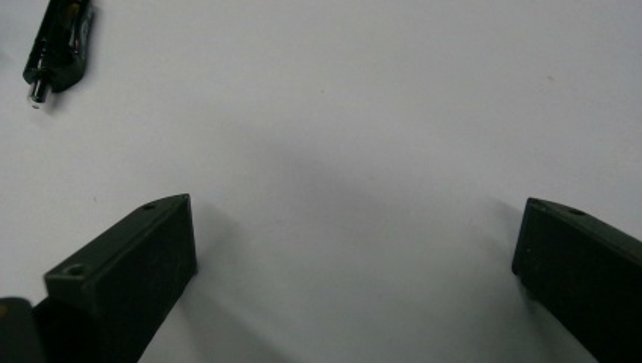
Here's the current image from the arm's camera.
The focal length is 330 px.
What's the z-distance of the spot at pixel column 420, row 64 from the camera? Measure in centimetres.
13.1 centimetres.
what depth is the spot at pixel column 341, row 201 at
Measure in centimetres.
10.4 centimetres.
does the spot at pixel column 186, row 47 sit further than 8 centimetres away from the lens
Yep.
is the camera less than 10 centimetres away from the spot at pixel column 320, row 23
Nope.
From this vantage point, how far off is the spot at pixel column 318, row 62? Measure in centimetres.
13.1 centimetres.
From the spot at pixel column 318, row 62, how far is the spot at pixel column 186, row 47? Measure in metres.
0.055 metres.
